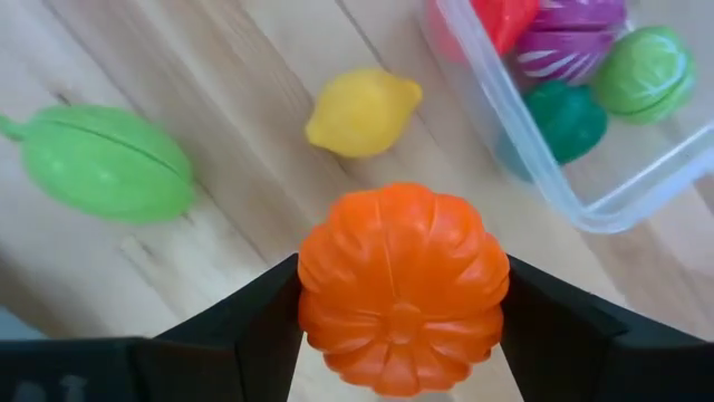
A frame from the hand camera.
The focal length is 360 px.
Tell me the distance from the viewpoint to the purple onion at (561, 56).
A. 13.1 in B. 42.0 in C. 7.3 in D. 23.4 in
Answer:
C
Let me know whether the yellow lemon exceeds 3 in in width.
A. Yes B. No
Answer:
B
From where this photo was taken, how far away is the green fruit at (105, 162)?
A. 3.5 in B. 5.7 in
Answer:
B
